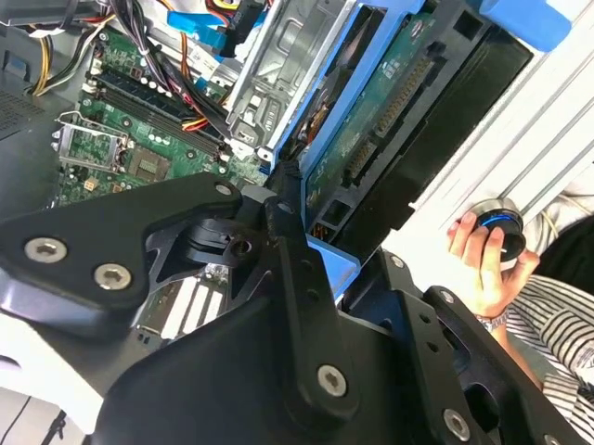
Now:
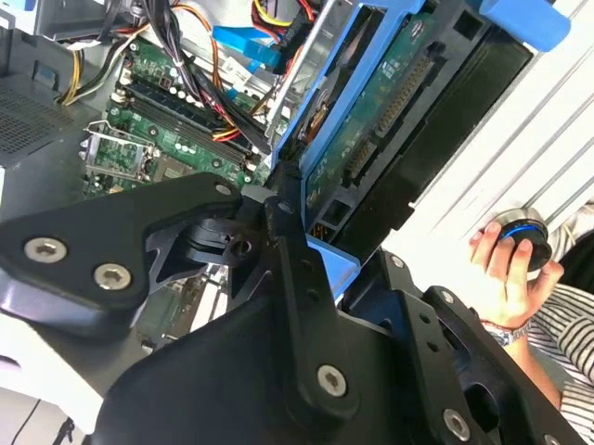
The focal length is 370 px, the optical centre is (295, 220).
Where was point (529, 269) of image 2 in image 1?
[504, 258]
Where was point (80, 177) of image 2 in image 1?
[55, 169]
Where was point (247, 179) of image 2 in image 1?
[222, 170]
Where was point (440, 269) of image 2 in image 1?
[418, 260]
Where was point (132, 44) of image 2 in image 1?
[101, 34]
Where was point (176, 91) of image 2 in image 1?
[147, 81]
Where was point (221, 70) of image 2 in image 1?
[189, 59]
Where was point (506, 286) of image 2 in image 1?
[481, 274]
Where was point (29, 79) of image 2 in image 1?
[0, 70]
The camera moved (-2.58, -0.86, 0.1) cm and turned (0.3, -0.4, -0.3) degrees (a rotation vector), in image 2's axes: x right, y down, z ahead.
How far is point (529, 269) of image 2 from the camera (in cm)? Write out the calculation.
Match in image 1: (504, 258)
Lens distortion: small
Corrected for the turn = (504, 258) rotated by (-0.3, 0.4, 0.3) degrees = (507, 261)
Parallax in x = 507 − 529 = -22 px
Pixels from centre = 507 − 295 = 212 px
Depth = (focal length × move right − pixels from centre × move ahead) / parallax = (370 × (-2.58) − 212 × 0.1) / (-22) = (-954.6 − 21.2) / (-22) = -975.8 / (-22) = 44.4 cm
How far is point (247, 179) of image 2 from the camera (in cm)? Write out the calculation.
Match in image 1: (222, 170)
Lens distortion: small
Corrected for the turn = (222, 170) rotated by (-0.3, 0.4, 0.3) degrees = (225, 172)
Parallax in x = 225 − 247 = -22 px
Pixels from centre = 225 − 295 = -70 px
Depth = (focal length × move right − pixels from centre × move ahead) / parallax = (370 × (-2.58) − (-70) × 0.1) / (-22) = (-954.6 − (-7)) / (-22) = -947.6 / (-22) = 43.1 cm
